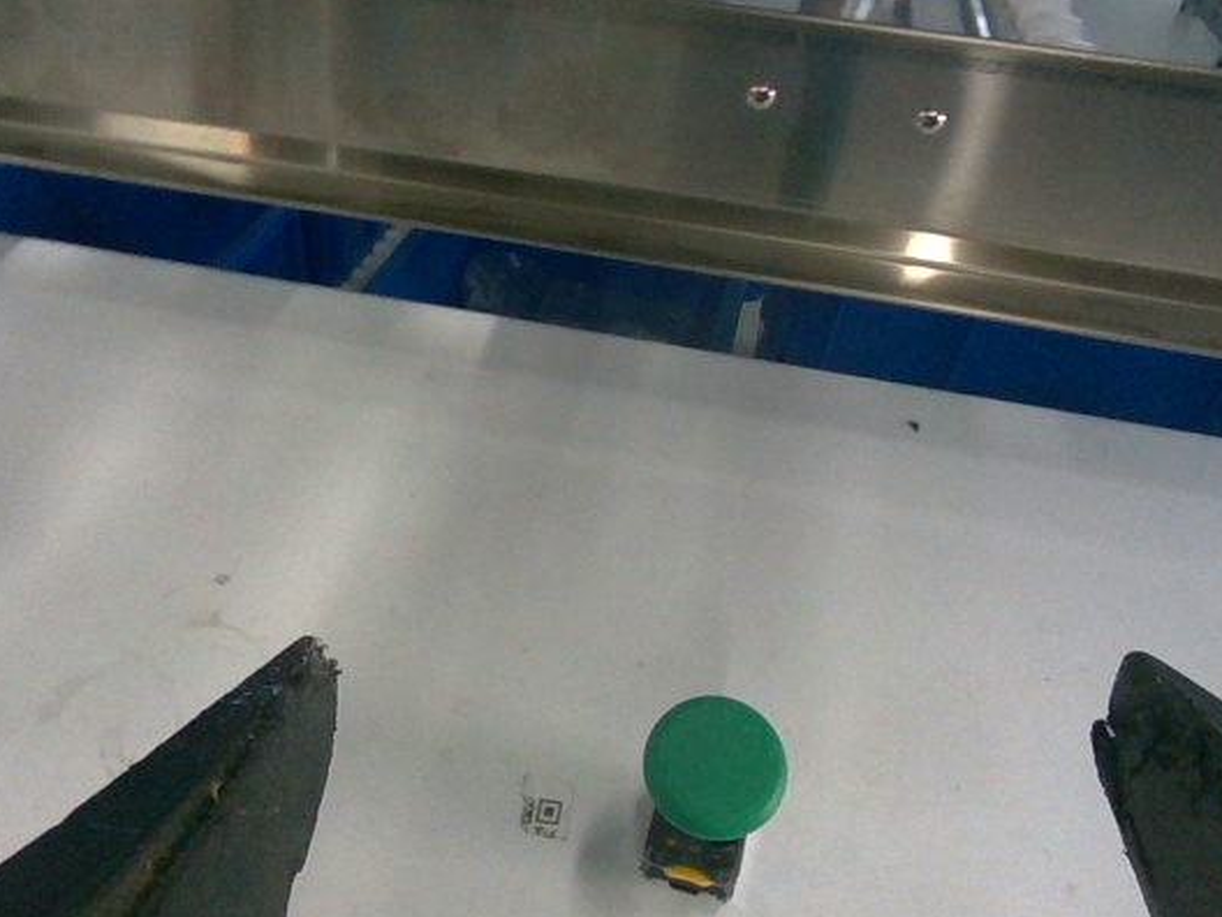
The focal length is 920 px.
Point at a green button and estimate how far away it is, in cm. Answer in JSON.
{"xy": [716, 756], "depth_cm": 24.4}
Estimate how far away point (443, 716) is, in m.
0.327
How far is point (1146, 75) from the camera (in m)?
0.281
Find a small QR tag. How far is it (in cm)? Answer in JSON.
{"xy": [547, 795], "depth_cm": 30.9}
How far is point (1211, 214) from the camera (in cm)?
30.8
